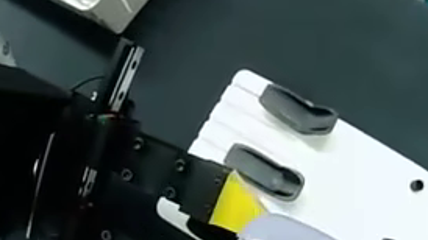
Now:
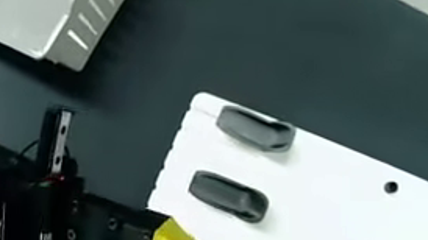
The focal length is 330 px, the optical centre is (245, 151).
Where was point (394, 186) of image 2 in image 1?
[420, 184]
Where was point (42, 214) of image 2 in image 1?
[97, 148]
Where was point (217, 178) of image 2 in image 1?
[254, 153]
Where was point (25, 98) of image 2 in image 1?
[60, 52]
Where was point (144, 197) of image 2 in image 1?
hidden
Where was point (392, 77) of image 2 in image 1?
[427, 82]
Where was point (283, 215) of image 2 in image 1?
[314, 198]
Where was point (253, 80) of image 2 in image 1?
[296, 65]
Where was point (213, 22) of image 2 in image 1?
[261, 5]
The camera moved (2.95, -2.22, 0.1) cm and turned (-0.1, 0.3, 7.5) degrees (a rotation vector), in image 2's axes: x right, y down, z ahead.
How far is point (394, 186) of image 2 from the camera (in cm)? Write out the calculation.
Same point in image 1: (420, 184)
Lens distortion: too large to triangulate
Depth by eye: about 27.2 cm
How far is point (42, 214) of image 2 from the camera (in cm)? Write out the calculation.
Same point in image 1: (97, 148)
Lens distortion: too large to triangulate
Depth by eye: about 12.8 cm
